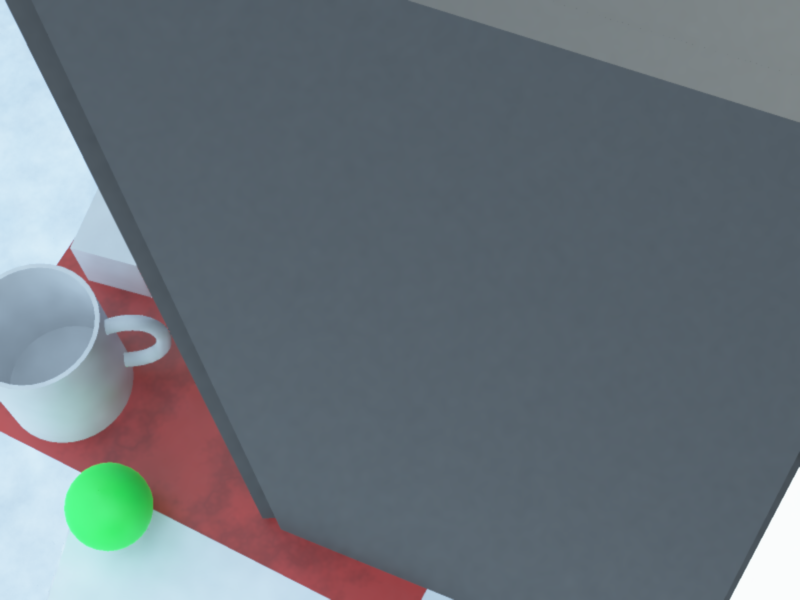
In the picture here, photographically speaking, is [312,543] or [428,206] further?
[312,543]

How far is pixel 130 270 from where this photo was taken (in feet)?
3.380

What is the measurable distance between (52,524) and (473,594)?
104.3 cm

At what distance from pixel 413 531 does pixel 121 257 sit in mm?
309

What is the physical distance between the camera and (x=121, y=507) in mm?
943

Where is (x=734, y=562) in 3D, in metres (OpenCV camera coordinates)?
(0.149, 0.117, 0.666)

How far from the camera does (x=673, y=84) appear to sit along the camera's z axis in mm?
370

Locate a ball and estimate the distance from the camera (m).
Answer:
(108, 506), 0.940 m

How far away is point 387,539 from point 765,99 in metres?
0.566

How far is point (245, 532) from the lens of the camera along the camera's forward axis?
0.984 m

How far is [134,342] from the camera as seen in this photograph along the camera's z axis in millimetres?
1049

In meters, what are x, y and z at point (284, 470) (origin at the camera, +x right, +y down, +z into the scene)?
(-0.065, 0.097, 0.848)

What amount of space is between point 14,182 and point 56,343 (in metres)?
1.073

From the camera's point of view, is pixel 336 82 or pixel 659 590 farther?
pixel 659 590

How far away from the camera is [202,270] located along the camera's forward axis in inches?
24.43

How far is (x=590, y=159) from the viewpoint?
0.417 m

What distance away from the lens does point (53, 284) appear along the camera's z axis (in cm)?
99.3

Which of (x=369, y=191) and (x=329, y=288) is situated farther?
(x=329, y=288)
